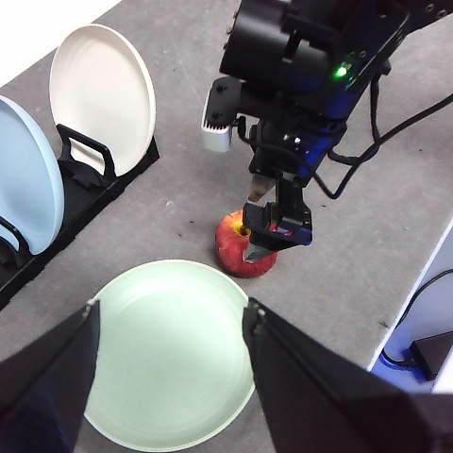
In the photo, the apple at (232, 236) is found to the right of the gripper.
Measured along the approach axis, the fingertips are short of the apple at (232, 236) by 0.314 m.
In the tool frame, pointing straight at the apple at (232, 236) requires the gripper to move down.
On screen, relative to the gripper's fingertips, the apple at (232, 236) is higher.
